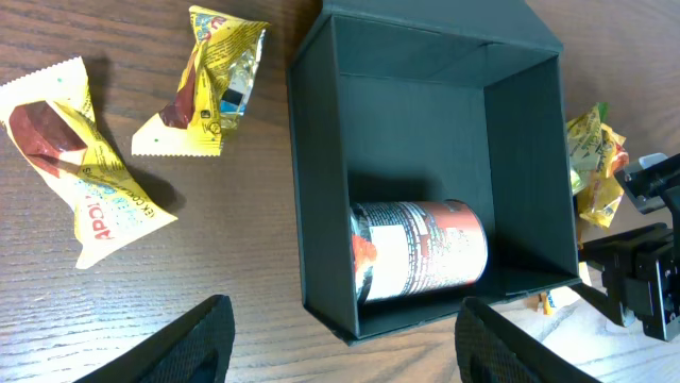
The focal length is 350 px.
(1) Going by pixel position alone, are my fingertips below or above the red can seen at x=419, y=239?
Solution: The fingertips appear below the red can seen at x=419, y=239 in the frame.
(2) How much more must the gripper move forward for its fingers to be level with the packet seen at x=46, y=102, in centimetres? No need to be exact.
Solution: 11 centimetres in the pointing direction.
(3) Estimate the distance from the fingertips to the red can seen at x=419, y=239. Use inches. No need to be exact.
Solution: Something like 5 inches.
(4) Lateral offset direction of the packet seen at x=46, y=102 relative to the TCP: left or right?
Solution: Hmm, left.
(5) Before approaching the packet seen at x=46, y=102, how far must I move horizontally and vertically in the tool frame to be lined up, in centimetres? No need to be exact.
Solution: You'd move 15 centimetres to the left and 4 centimetres up.
